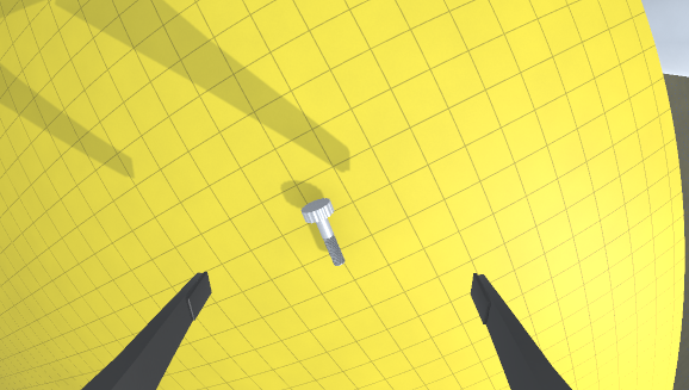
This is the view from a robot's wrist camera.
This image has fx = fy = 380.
What distance is the bolt at (320, 216) from the camera at?
6.5 in
How far is pixel (459, 327) from me, looking through this camera?
8.1 in
Pixel (383, 270) — depth?
7.6 in
What's the distance from my viewpoint to pixel (373, 310)?
7.9 in
What depth does the camera see pixel (410, 68) at?
6.2 in
Determine whether pixel (14, 224) or pixel (104, 51) is closer to the camera.
Pixel (104, 51)
